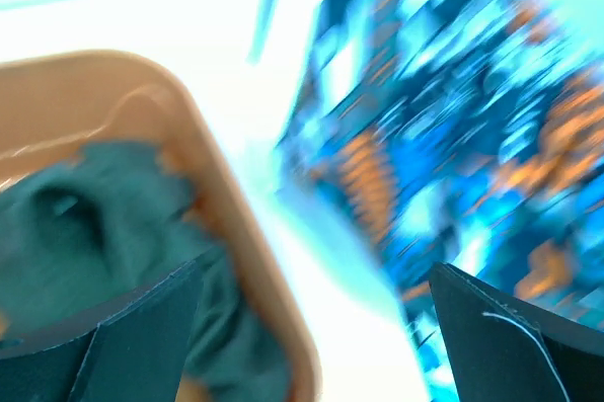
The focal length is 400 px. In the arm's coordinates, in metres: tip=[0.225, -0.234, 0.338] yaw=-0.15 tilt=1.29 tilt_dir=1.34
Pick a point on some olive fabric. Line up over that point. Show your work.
Olive fabric: pixel (92, 229)
Where the gripper would land: (251, 345)
Error right in the image ~ -0.124 m
Error up in the image ~ 0.064 m
Image right, in the arm's axes = (cos(yaw), sin(yaw)) = (cos(-0.15), sin(-0.15)) = (0.989, -0.149)
Image up, in the arm's axes = (-sin(yaw), cos(yaw)) = (0.149, 0.989)
Move = error right * image right + error up * image up = -0.124 * (0.989, -0.149) + 0.064 * (0.149, 0.989) = (-0.113, 0.082) m
New position = tip + move = (0.225, -0.234) + (-0.113, 0.082) = (0.112, -0.152) m
Distance to move = sqrt((-0.113)**2 + 0.082**2) = 0.140 m
Lined up before moving (within 0.02 m)? 0.140 >= 0.02, so no
